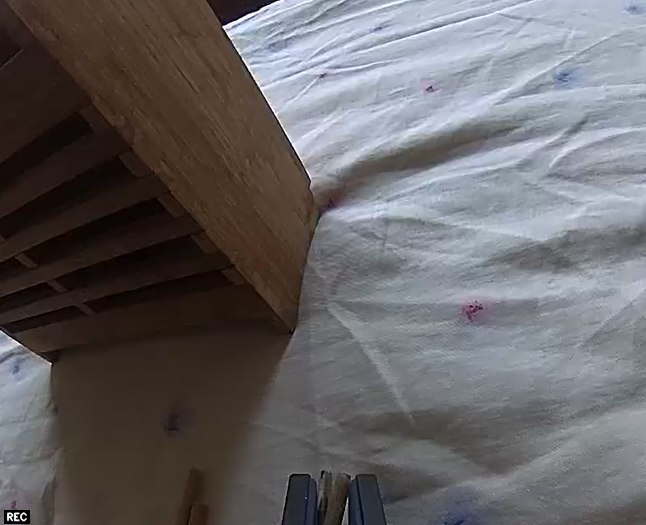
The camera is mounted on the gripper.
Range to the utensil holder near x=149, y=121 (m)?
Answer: 0.117 meters
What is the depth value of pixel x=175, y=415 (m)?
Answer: 0.161 meters
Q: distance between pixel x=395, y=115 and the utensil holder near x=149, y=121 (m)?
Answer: 0.126 meters
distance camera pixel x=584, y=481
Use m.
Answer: 0.096 meters
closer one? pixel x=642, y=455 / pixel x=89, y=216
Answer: pixel x=642, y=455
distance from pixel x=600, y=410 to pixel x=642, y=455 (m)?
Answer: 0.016 meters
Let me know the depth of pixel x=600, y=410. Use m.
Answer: 0.105 meters
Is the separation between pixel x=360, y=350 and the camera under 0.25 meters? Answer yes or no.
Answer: yes
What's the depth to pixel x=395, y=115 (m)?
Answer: 0.215 meters
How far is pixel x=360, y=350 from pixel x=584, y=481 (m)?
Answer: 0.073 meters
